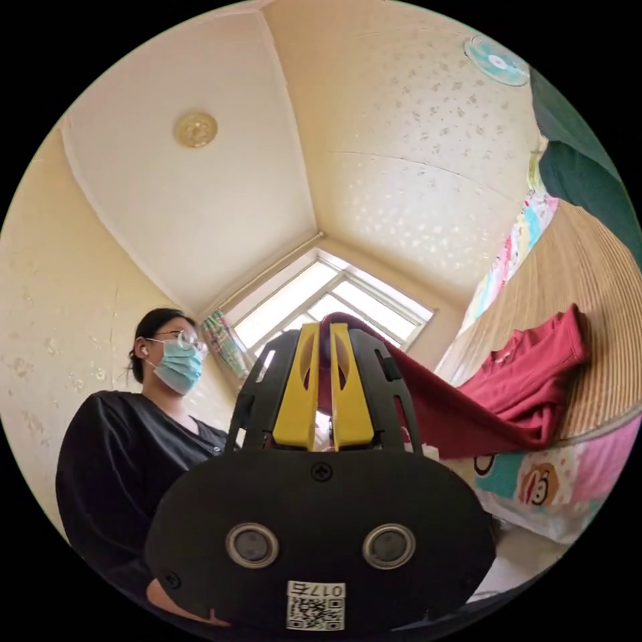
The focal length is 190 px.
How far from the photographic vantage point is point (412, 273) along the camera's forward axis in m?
2.33

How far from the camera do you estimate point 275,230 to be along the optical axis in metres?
2.78

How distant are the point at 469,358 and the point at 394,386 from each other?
99.9 cm

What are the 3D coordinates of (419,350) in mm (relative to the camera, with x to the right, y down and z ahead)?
(1116, 257, 1910)

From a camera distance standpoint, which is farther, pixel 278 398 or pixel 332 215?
pixel 332 215

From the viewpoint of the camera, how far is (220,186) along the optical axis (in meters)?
1.78

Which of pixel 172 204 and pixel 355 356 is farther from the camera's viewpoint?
pixel 172 204

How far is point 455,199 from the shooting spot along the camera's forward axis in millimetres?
1219

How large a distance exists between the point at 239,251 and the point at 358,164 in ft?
6.83

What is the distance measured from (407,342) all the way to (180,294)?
3.26 meters

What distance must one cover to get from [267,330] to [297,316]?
1.719 ft

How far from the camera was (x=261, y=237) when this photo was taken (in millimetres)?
2712

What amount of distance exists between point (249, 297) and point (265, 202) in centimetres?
154.7

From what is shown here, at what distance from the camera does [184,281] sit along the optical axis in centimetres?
230.0

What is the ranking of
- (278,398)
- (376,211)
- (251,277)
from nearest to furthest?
(278,398) → (376,211) → (251,277)

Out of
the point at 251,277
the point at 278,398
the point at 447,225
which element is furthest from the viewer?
the point at 251,277

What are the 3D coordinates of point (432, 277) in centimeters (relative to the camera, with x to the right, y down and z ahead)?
(143.9, -63.4, 209.3)

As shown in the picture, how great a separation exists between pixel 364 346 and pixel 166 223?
277.5cm

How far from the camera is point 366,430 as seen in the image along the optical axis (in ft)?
0.20

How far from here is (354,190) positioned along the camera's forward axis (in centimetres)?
207.6

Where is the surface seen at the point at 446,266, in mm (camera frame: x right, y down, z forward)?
(1474, -702, 1822)

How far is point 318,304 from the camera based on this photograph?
9.441 feet

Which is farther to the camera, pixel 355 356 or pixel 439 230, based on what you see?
pixel 439 230
